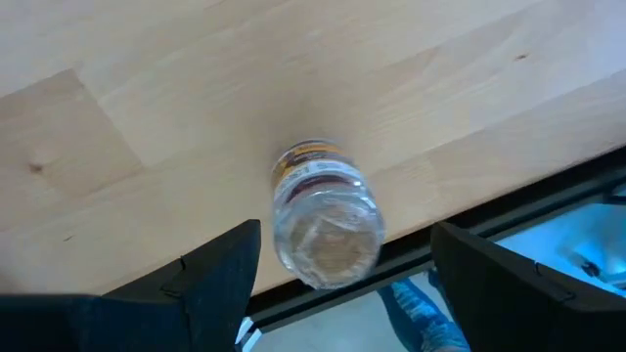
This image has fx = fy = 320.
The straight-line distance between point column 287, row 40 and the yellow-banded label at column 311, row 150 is 4.5 centimetres.
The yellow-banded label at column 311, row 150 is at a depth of 13.3 centimetres.
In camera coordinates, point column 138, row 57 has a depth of 12.0 centimetres.
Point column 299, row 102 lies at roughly 13.8 centimetres from the camera.
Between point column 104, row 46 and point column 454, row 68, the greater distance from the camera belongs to point column 454, row 68.
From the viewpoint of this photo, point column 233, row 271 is 8.1 centimetres away.
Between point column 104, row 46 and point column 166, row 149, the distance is 4.4 centimetres.
